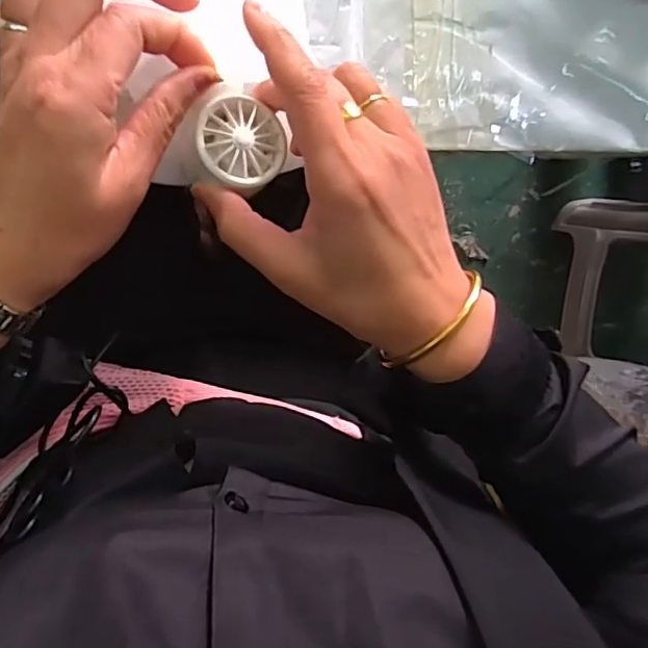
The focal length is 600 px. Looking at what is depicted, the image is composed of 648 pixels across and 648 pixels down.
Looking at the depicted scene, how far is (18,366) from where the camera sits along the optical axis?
30.4cm

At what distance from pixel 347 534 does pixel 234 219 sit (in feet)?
0.480

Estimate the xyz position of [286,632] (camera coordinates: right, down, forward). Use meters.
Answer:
(-0.013, 0.104, 0.211)

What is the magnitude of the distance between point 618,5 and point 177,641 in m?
0.406

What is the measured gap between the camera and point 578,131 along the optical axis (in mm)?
366

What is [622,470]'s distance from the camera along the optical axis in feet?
1.024

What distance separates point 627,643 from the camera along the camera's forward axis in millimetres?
259

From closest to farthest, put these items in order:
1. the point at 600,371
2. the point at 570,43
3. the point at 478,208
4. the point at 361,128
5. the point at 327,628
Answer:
the point at 327,628
the point at 361,128
the point at 570,43
the point at 600,371
the point at 478,208

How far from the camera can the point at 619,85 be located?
1.200ft

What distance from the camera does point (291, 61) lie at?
245mm

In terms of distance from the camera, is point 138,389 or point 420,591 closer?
point 420,591

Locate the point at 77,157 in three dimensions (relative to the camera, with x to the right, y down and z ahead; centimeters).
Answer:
(-9.5, -6.5, 22.5)

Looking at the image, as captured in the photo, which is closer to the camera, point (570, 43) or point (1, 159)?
point (1, 159)

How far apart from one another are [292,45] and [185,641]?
23.0 centimetres

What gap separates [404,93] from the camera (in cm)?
34.6

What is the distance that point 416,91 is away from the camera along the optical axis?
0.348m

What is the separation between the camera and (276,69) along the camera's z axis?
0.247 metres

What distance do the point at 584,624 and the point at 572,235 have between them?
3.066 ft

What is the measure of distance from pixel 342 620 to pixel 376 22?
0.303m

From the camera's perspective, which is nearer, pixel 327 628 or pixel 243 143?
pixel 327 628

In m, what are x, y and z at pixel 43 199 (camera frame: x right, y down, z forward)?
(-0.110, -0.049, 0.228)

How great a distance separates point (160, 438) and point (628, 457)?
0.243m

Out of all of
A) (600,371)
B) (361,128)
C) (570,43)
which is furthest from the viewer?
(600,371)
